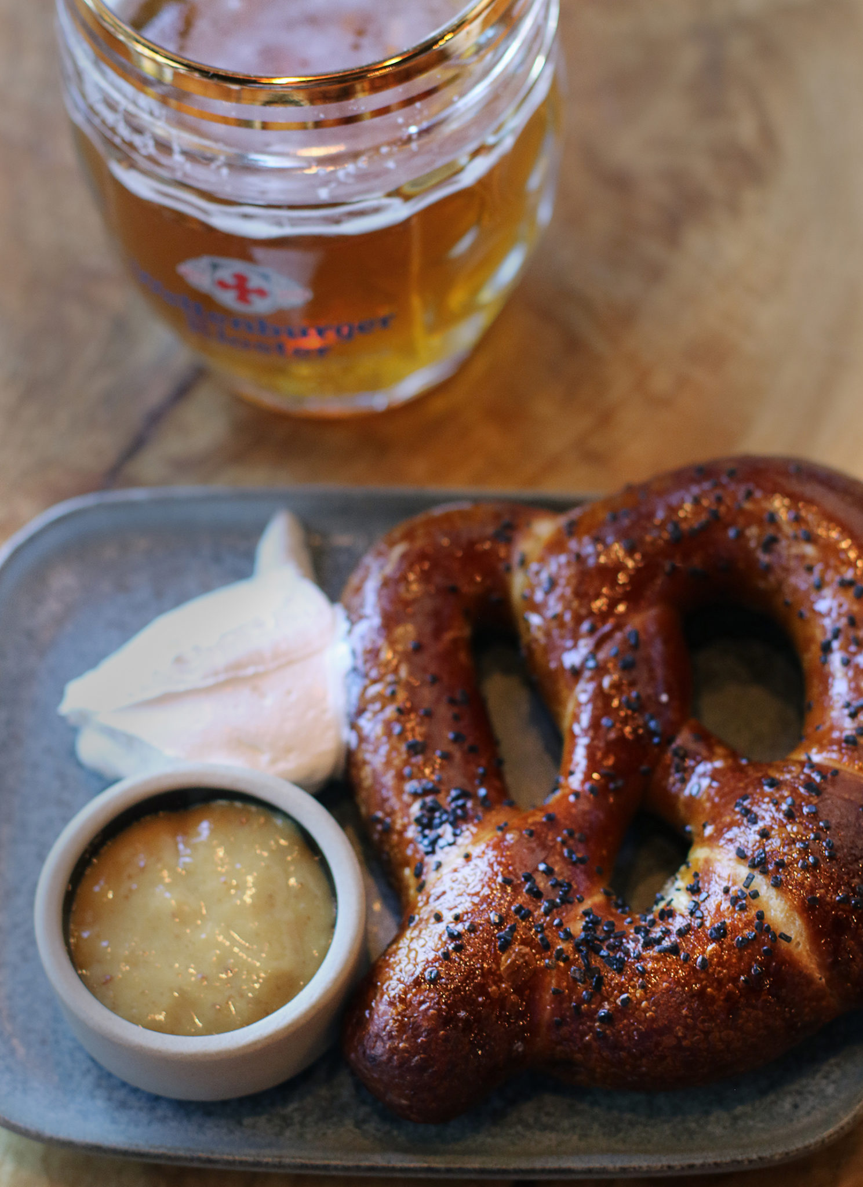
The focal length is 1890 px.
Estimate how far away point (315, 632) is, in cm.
40.0
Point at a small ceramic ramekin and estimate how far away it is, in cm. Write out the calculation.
Position in the image: (229, 1048)
Opposite edges: (153, 775), (243, 1093)
Apparent size = sqrt((243 - 153)^2 + (1093 - 775)^2) = 330 px
Actual size: about 6.2 cm
Depth = focal length * actual size / apparent size = 1890 * 6.2 / 330 = 35.5 cm
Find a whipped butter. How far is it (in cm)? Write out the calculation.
Position in the image: (226, 678)
Opposite edges: (76, 749), (344, 623)
Apparent size = sqrt((344 - 76)^2 + (749 - 623)^2) = 296 px
Actual size: about 6.2 cm
Depth = focal length * actual size / apparent size = 1890 * 6.2 / 296 = 39.6 cm
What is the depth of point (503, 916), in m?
0.360
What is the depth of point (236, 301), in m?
0.394
